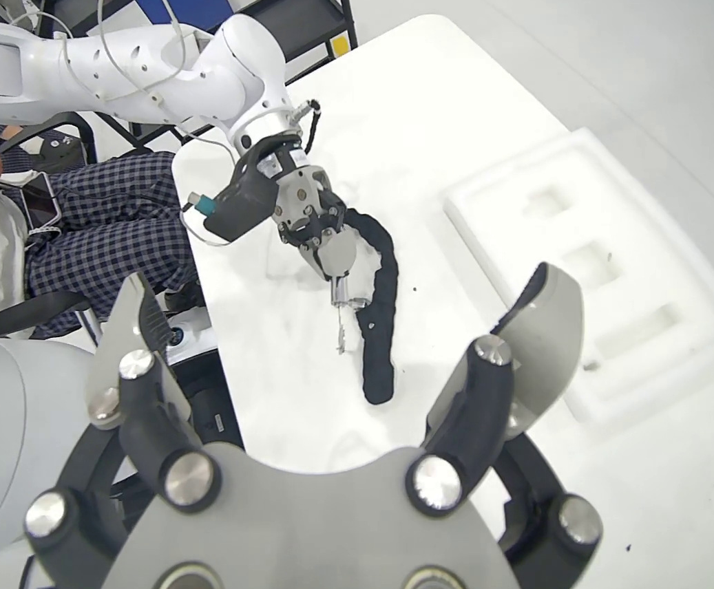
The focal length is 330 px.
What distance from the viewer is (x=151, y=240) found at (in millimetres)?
631

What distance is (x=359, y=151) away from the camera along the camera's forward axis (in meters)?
0.521

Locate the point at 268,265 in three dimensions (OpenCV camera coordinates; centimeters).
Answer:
(-14.0, -4.3, 49.9)

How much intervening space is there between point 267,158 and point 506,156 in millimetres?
354

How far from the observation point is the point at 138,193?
686mm

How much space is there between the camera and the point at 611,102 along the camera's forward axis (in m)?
1.076

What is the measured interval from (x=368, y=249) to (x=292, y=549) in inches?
17.17

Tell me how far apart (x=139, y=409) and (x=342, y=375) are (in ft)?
1.251

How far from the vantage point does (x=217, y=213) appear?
254 mm

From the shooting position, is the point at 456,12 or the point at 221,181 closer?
the point at 221,181

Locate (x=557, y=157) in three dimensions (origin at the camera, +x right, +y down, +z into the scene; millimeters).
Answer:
(264, -179, 424)

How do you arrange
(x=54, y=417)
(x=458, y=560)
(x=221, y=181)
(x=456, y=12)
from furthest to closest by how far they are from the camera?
1. (x=456, y=12)
2. (x=221, y=181)
3. (x=54, y=417)
4. (x=458, y=560)

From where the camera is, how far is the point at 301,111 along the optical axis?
0.305 meters

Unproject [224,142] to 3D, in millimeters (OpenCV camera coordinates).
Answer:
(-258, -292, 579)

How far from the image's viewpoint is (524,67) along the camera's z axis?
1167mm

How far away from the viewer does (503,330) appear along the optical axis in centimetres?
8.6

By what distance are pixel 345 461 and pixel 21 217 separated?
0.848 m

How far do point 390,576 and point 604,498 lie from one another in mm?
437

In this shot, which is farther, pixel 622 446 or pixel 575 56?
pixel 575 56

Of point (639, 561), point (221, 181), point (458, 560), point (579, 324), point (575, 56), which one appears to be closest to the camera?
point (458, 560)

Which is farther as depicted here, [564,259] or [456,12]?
[456,12]

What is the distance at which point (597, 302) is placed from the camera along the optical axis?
15.04 inches

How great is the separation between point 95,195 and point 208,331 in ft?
1.365
